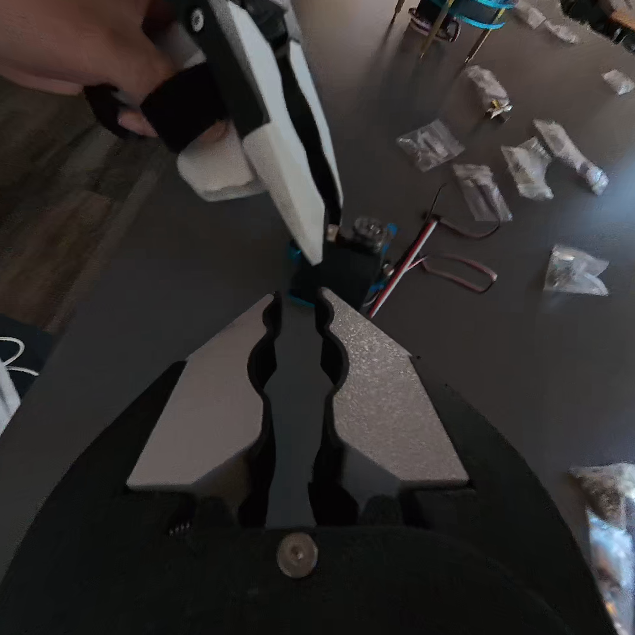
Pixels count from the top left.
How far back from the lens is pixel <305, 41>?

That's 32.3 cm.

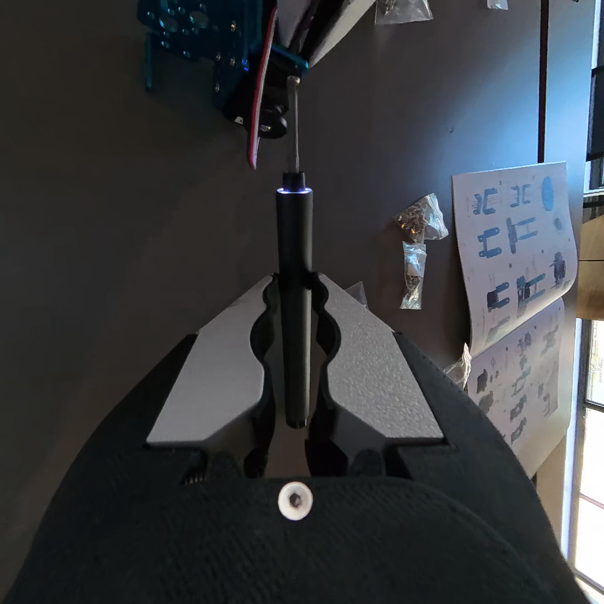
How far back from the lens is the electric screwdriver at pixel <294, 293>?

That's 14.3 cm.

